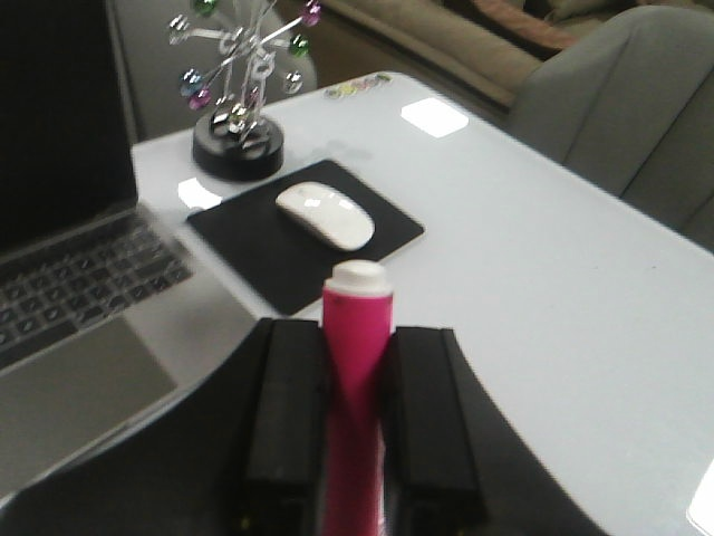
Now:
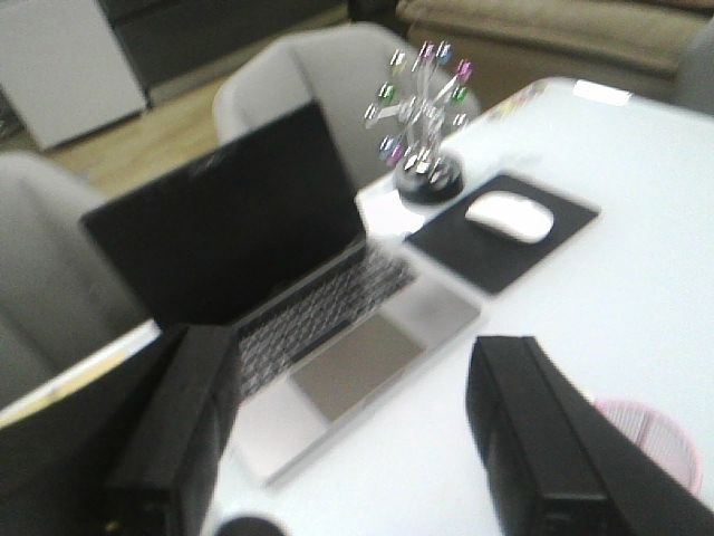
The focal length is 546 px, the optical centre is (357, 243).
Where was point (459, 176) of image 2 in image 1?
[277, 151]
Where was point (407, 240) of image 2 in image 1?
[190, 221]
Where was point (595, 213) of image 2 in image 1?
[421, 230]
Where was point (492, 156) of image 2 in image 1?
[320, 139]
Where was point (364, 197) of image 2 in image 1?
[147, 149]
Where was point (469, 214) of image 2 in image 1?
[279, 202]
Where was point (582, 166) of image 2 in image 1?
[415, 174]
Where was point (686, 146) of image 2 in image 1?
[519, 177]
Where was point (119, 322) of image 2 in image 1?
out of view
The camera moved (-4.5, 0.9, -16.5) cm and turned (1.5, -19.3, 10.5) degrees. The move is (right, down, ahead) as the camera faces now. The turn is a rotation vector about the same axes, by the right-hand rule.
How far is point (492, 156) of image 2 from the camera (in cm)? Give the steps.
Match in image 1: (320, 139)
Lens distortion: small
Corrected for the turn = (320, 139) rotated by (-1.5, 19.3, -10.5) degrees = (488, 142)
Shift in y = 142 − 156 = -14 px
Pixels from centre = 142 − 243 = -101 px
Depth = (focal length × move down − pixels from centre × move ahead) / shift = (546 × 0.9 − (-101) × (-16.5)) / (-14) = (491.4 − 1666.5) / (-14) = -1175.1 / (-14) = 83.9 cm
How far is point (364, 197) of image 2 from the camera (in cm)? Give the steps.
Match in image 1: (147, 149)
Lens distortion: small
Corrected for the turn = (147, 149) rotated by (-1.5, 19.3, -10.5) degrees = (329, 190)
Shift in x = 329 − 364 = -35 px
Pixels from centre = 329 − 357 = -28 px
Depth = (focal length × move right − pixels from centre × move ahead) / shift = (546 × (-4.5) − (-28) × (-16.5)) / (-35) = (-2457 − 462) / (-35) = -2919 / (-35) = 83.4 cm
